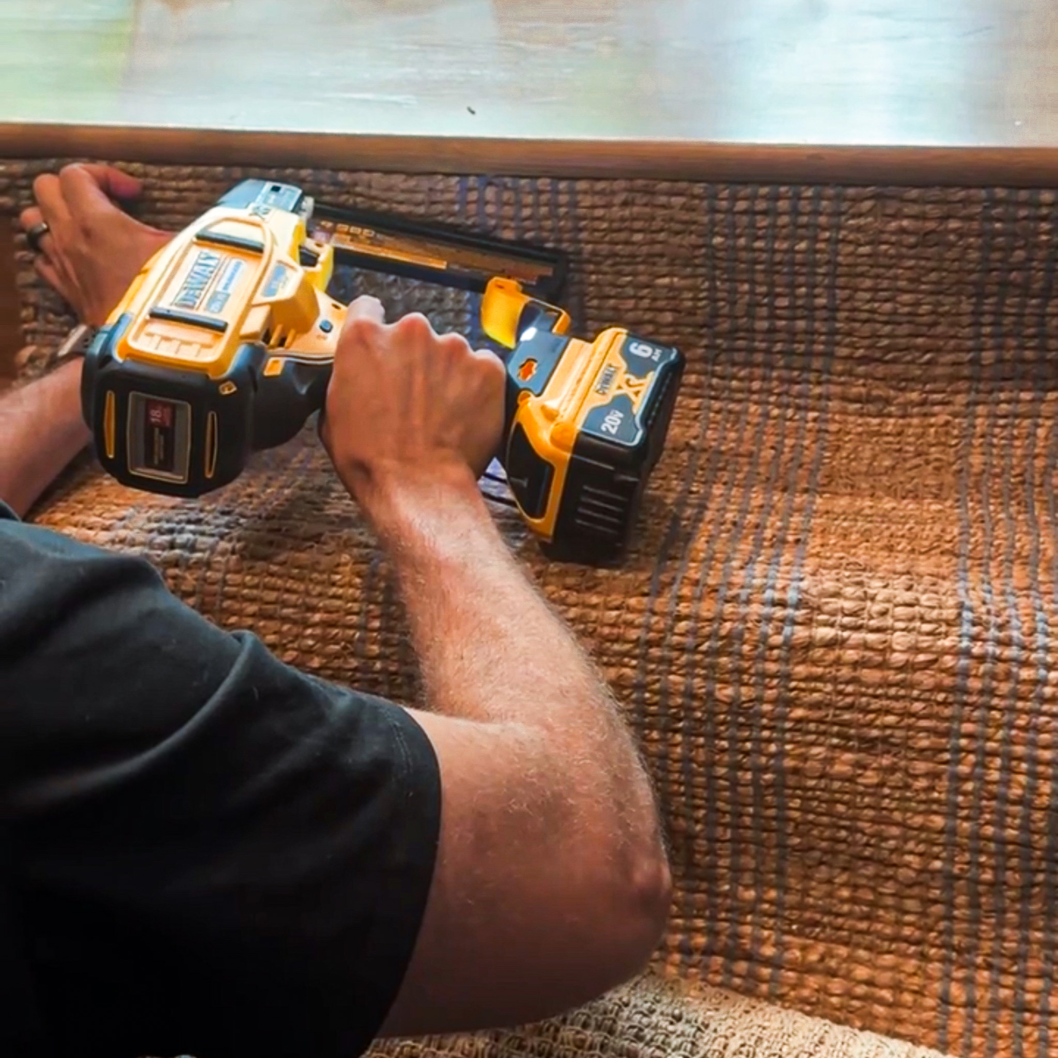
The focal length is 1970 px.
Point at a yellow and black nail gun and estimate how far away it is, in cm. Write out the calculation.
Location: (284, 328)
Opposite edges: (111, 320), (670, 413)
Size in the image = sqrt((670 - 111)^2 + (413 - 320)^2) = 567 px
Actual size ≈ 29.0 cm
Distance from the camera = focal length * actual size / size in the image = 1970 * 29.0 / 567 = 100.8 cm
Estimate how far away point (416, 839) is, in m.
0.762
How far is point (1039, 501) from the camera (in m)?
1.058
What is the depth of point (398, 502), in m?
0.981
